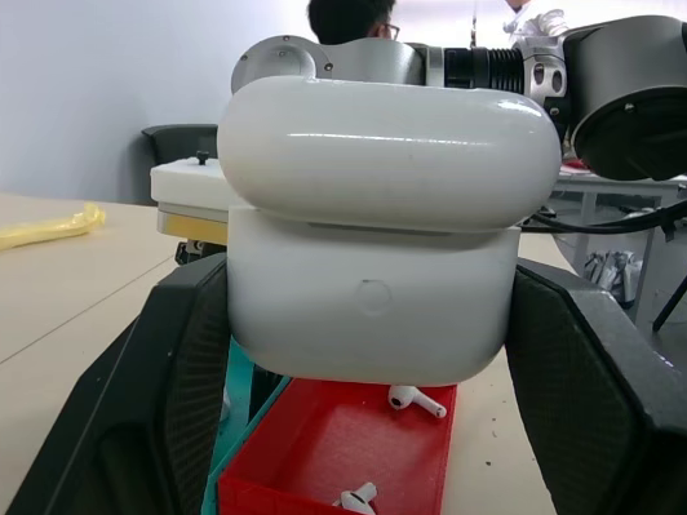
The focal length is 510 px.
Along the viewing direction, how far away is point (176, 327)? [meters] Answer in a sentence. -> Looking through the camera, point (176, 327) is about 0.069 metres away.
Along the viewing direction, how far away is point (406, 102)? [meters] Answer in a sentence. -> Looking through the camera, point (406, 102) is about 0.077 metres away.
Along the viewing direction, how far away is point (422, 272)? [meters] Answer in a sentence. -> Looking through the camera, point (422, 272) is about 0.084 metres away.
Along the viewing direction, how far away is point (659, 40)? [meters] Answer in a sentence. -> Looking through the camera, point (659, 40) is about 0.240 metres away.
